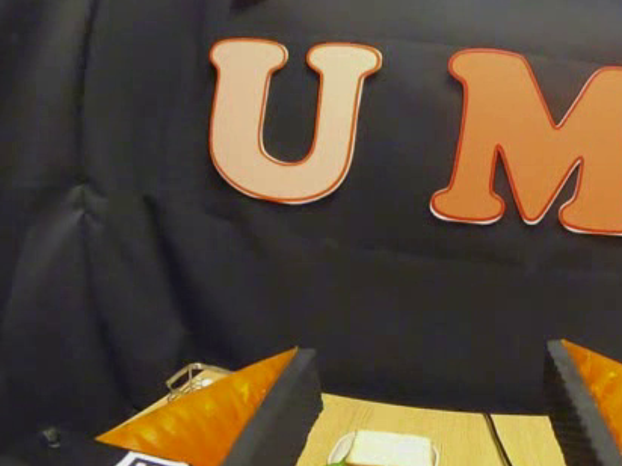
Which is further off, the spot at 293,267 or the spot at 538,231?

It would be the spot at 293,267.

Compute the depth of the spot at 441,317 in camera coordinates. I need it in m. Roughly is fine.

Its depth is about 0.78 m.

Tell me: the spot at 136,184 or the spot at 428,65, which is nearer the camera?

It looks like the spot at 428,65 is nearer.

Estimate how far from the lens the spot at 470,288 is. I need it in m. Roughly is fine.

0.75 m or so.

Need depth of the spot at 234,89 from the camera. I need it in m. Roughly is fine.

About 0.80 m.

